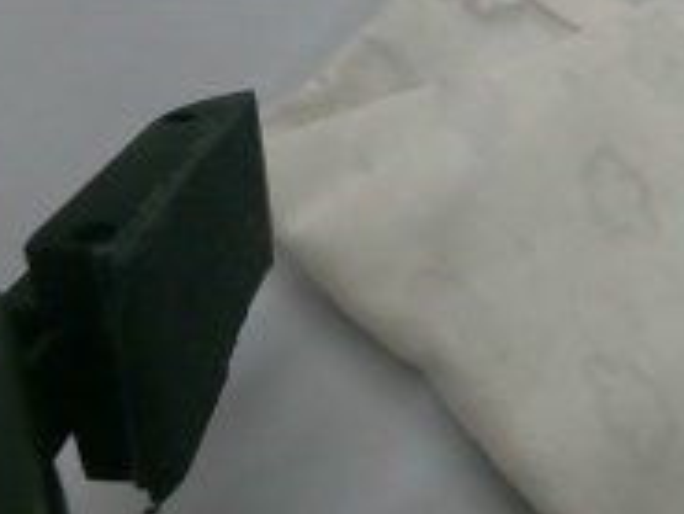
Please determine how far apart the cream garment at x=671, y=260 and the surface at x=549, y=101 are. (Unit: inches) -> Around 1.4 inches, point to point.
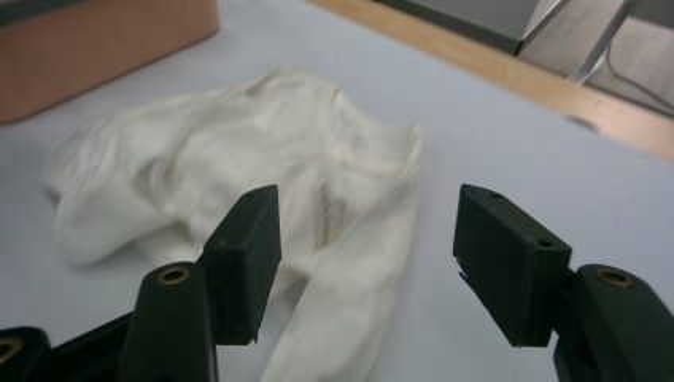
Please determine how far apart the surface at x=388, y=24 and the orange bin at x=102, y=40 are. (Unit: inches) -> Around 12.9 inches, point to point.
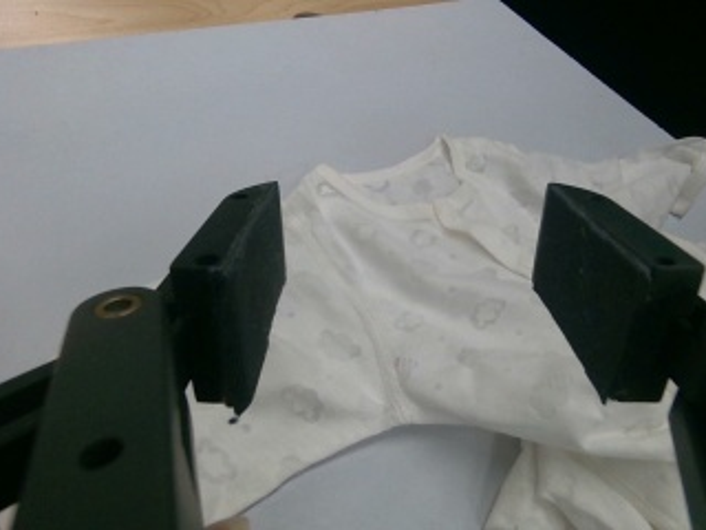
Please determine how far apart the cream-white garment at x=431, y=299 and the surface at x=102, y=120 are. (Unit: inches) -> Around 8.6 inches, point to point.
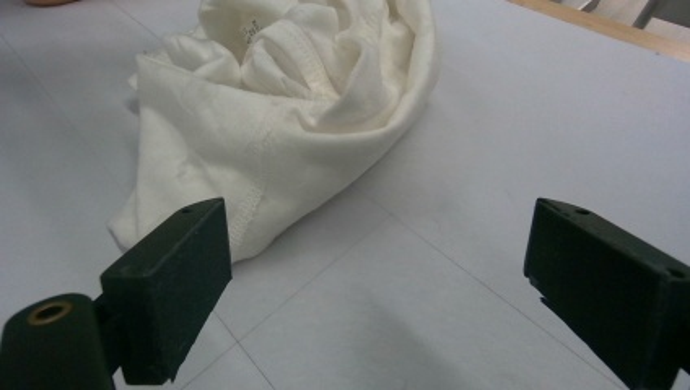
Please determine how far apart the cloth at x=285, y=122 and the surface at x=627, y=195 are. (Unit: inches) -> Around 7.6 inches, point to point.
